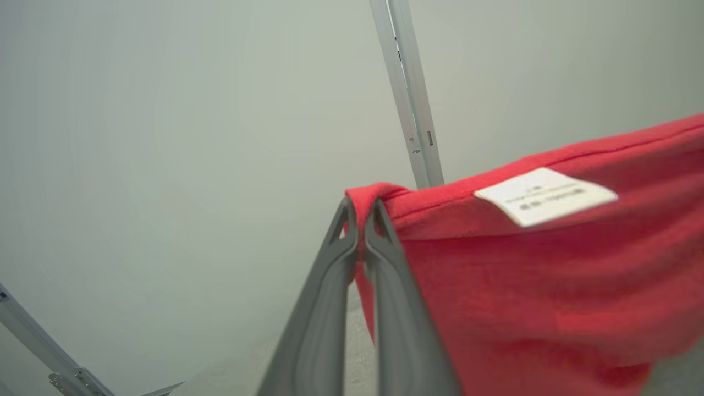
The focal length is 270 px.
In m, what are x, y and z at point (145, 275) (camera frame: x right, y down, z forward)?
(-0.478, 0.198, 0.610)

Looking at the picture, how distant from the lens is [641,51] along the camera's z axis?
2.030 ft

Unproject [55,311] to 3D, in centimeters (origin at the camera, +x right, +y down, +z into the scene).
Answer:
(-71.0, 28.9, 59.9)

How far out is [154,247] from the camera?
0.592 metres

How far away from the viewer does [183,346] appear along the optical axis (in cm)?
68.6

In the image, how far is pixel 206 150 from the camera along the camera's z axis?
21.56 inches

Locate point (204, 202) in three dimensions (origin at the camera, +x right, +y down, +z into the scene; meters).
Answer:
(-0.318, 0.025, 0.580)

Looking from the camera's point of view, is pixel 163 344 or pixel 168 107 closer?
pixel 168 107

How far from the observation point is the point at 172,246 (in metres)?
0.598

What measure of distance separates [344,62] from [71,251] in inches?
28.31

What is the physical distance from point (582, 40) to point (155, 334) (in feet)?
4.136

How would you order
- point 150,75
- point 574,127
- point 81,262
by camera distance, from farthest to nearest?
point 574,127
point 81,262
point 150,75

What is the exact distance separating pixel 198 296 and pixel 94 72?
52.0 centimetres

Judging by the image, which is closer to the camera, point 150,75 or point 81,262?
point 150,75

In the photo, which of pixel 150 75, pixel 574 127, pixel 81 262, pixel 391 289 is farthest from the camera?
pixel 574 127

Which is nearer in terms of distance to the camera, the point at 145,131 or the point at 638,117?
the point at 145,131

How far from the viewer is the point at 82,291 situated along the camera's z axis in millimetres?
596

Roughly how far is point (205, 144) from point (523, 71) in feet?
2.349

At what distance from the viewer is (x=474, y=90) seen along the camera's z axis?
60.0 cm

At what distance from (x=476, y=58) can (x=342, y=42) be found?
0.296m

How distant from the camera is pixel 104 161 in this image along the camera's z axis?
52.0 cm

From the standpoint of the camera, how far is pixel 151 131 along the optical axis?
0.519 m

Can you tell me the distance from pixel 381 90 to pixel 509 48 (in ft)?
1.000
